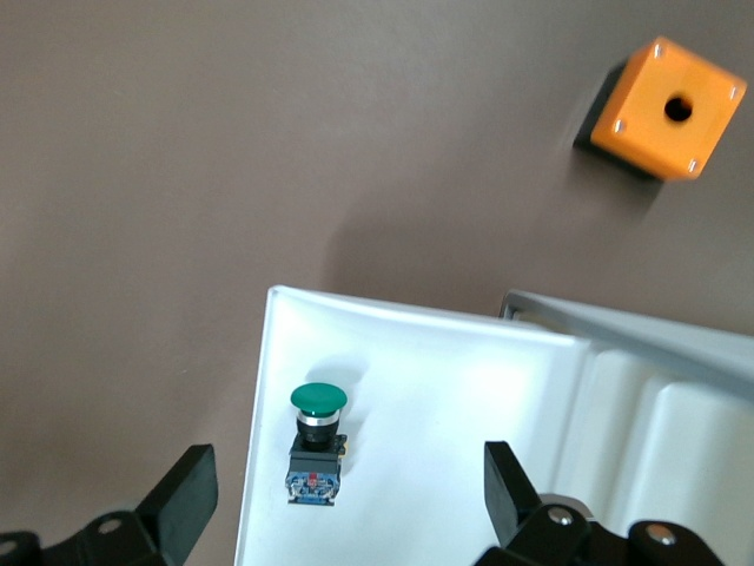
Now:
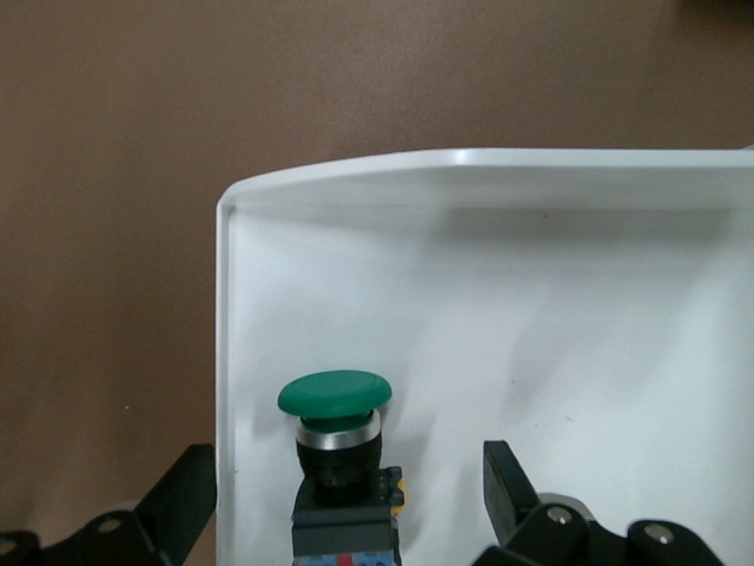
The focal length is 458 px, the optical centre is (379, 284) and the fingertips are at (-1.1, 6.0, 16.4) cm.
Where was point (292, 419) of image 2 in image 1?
[296, 407]
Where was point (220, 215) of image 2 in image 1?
[271, 296]
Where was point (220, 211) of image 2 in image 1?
[271, 292]
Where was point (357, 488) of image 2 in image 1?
[323, 444]
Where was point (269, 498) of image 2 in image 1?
[278, 441]
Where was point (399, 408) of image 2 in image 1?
[350, 405]
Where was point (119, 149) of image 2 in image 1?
[197, 211]
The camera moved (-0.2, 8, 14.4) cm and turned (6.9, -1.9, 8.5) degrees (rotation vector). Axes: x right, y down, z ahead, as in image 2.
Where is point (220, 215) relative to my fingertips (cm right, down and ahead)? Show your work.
In image 1: (271, 296)
Lens distortion: small
Corrected for the turn = (271, 296) rotated by (-6.9, 1.9, -8.5) degrees = (293, 366)
Disparity in y = 366 - 215 = 151 px
Pixels from centre = 366 - 284 = 82 px
Depth = (focal length · move down - pixels from centre · move ahead) / disparity = (458 · 8 - 82 · 14.4) / 151 = (3664 - 1180.8) / 151 = 2483.2 / 151 = 16.4 cm
Right of the camera = (x - centre x) · depth / focal length = (220 - 379) · 16.4 / 458 = -5.7 cm
Down from the camera = (y - centre y) · depth / focal length = (215 - 284) · 16.4 / 458 = -2.5 cm
Offset = (right, down, depth) - fingertips = (-5.7, -2.5, 16.4) - (-1.1, 6.0, 16.4) = (-4.6, -8.5, 0.0) cm
Between the fingers? no
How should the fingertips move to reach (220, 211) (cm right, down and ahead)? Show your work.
In image 1: (271, 292)
Lens distortion: small
Corrected for the turn = (271, 292) rotated by (-6.9, 1.9, -8.5) degrees = (292, 362)
Disparity in y = 362 - 211 = 151 px
Pixels from centre = 362 - 284 = 78 px
Depth = (focal length · move down - pixels from centre · move ahead) / disparity = (458 · 8 - 78 · 14.4) / 151 = (3664 - 1123.2) / 151 = 2540.8 / 151 = 16.8 cm
Right of the camera = (x - centre x) · depth / focal length = (220 - 379) · 16.8 / 458 = -5.8 cm
Down from the camera = (y - centre y) · depth / focal length = (211 - 284) · 16.8 / 458 = -2.7 cm
Offset = (right, down, depth) - fingertips = (-5.8, -2.7, 16.8) - (-1.1, 6.0, 16.4) = (-4.7, -8.7, 0.4) cm
Between the fingers? no
